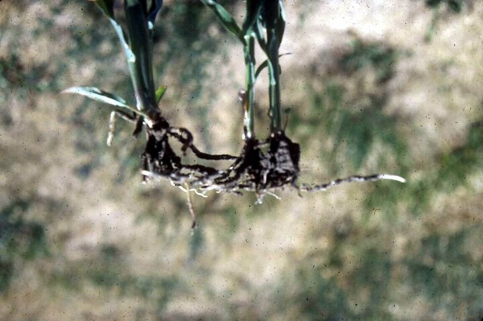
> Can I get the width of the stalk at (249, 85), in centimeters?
0.5 centimeters, roughly.
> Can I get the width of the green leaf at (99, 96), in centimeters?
0.6 centimeters, roughly.
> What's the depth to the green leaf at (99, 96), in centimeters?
It's 35.0 centimeters away.
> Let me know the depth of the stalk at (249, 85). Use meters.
The depth is 0.361 meters.
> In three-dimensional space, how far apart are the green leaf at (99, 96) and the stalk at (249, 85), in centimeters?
It's about 8.1 centimeters.
